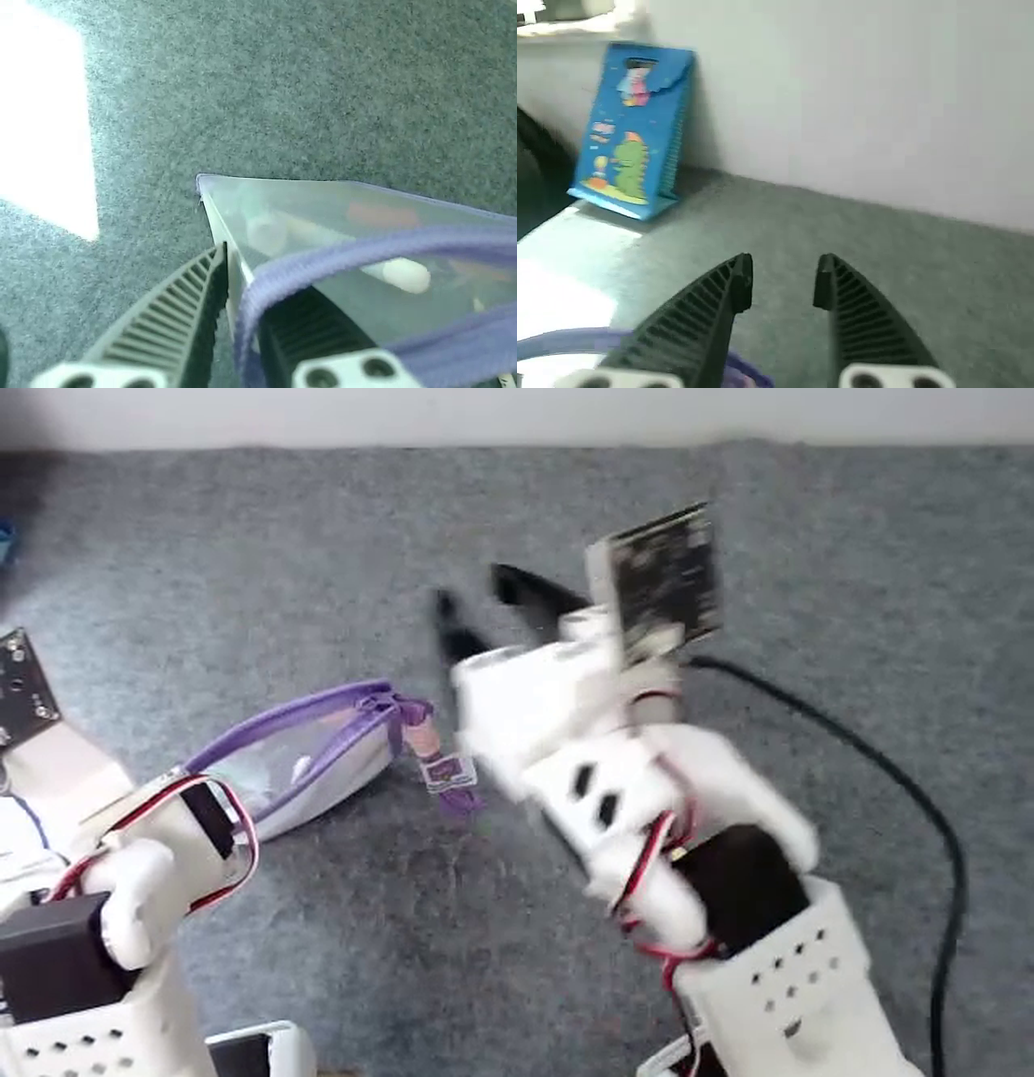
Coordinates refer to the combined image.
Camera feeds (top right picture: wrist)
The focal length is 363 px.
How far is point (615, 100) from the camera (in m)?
0.611
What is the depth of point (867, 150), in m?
0.498
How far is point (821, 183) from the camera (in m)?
0.573
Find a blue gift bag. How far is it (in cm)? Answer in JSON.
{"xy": [633, 129], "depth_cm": 58.8}
